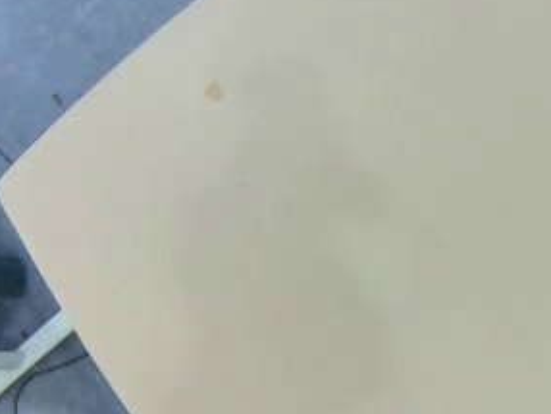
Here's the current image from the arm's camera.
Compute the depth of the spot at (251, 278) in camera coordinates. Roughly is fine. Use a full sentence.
The estimated depth of the spot at (251, 278) from the camera is 65 cm.

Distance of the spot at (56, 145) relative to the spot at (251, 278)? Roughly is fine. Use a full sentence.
Going straight from the spot at (251, 278) to the spot at (56, 145) covers 27 cm.

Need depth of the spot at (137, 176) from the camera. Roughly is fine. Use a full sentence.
The range from the camera to the spot at (137, 176) is 70 cm.

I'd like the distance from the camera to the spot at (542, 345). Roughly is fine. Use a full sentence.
From where the picture was taken, the spot at (542, 345) is about 56 cm away.

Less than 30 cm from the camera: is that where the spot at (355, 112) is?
no

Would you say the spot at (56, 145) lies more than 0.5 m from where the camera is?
yes

